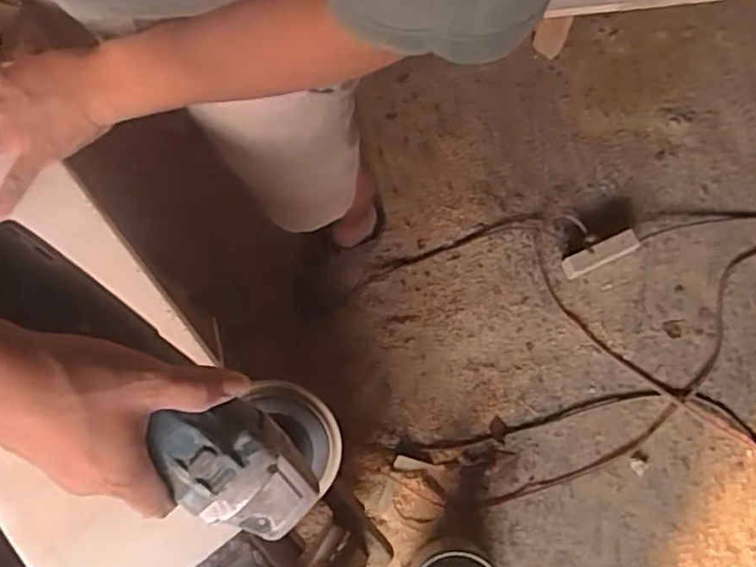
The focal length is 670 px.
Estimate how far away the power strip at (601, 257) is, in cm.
138.5
